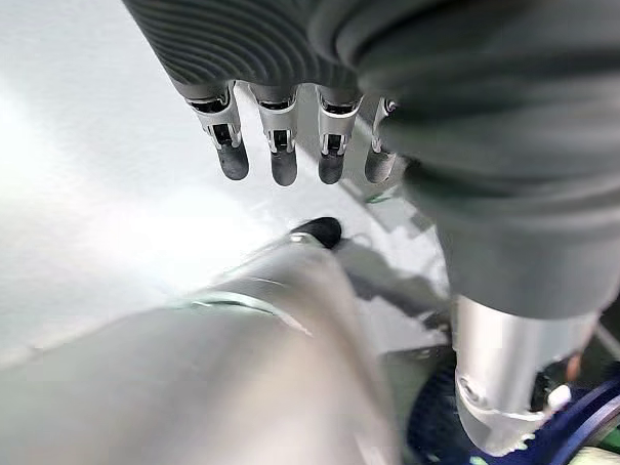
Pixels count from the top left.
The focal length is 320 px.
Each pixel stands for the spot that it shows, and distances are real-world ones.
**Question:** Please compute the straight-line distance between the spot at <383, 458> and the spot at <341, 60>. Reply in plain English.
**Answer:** Best guess: 12.0 cm.

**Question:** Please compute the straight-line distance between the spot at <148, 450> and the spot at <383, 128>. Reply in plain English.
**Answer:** Best guess: 7.9 cm.

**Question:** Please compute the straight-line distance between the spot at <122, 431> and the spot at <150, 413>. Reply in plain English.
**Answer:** Best guess: 0.6 cm.

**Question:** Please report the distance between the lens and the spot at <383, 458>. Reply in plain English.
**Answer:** That's 10.6 cm.

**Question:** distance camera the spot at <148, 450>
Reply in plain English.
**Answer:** Roughly 5.9 cm from the viewpoint.

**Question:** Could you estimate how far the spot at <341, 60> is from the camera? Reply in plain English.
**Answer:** About 6.5 cm.

